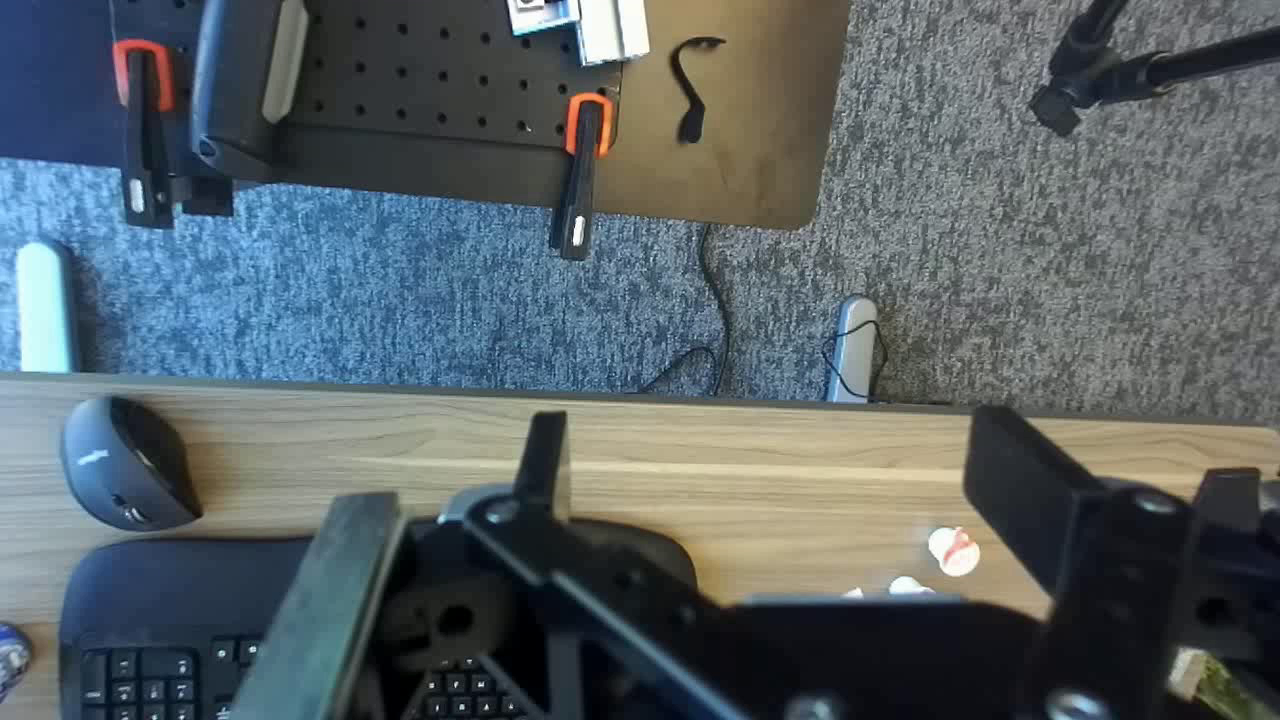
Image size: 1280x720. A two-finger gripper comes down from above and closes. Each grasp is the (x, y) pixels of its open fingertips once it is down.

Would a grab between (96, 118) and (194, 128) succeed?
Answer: Yes

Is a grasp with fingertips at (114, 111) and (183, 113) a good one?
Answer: Yes

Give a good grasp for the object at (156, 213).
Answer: [[107, 120], [185, 131]]

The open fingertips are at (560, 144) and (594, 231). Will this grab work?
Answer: No

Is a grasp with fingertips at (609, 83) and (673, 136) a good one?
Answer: No

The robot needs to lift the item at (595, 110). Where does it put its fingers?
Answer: [[550, 171], [608, 182]]

